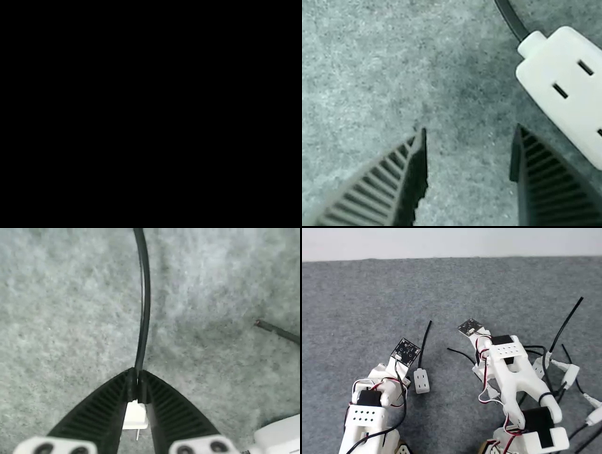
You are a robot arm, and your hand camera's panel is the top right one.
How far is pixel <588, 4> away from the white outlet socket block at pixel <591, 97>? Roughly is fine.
Roughly 4 centimetres.
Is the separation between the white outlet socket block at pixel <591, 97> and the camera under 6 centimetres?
No.
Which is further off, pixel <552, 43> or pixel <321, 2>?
Pixel <321, 2>.
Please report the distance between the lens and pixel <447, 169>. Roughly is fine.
Roughly 17 centimetres.
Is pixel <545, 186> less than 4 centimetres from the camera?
No.
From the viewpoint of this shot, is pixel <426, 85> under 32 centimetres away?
Yes.
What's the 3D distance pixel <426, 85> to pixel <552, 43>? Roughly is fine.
Roughly 6 centimetres.
